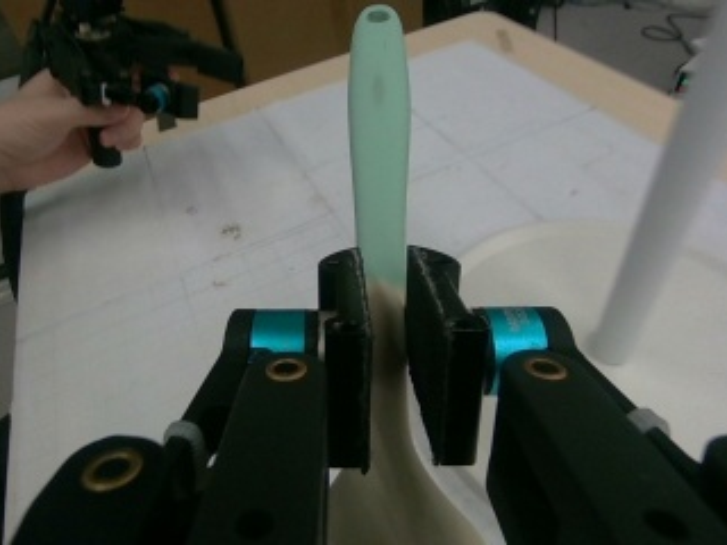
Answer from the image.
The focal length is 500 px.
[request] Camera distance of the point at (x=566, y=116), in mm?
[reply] That's 447 mm.
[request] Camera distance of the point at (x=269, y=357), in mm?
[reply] That's 69 mm.
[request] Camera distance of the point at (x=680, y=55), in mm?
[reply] That's 1768 mm.
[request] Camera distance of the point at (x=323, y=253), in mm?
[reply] That's 361 mm.
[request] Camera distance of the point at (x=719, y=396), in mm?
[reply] That's 245 mm.
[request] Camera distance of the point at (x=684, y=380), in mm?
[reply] That's 252 mm.
